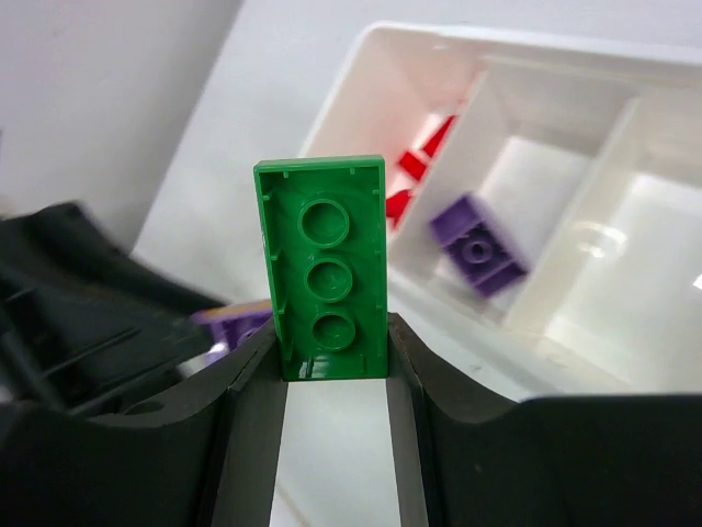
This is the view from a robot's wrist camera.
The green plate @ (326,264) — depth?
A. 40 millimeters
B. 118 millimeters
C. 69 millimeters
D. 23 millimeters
B. 118 millimeters

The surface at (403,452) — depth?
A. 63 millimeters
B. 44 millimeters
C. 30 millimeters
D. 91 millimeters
D. 91 millimeters

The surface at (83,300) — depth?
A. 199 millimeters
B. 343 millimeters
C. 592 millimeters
A. 199 millimeters

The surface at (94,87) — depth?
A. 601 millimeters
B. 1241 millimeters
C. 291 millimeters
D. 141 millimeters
A. 601 millimeters

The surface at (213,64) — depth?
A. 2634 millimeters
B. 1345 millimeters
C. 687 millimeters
C. 687 millimeters

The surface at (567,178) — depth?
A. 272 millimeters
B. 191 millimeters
A. 272 millimeters

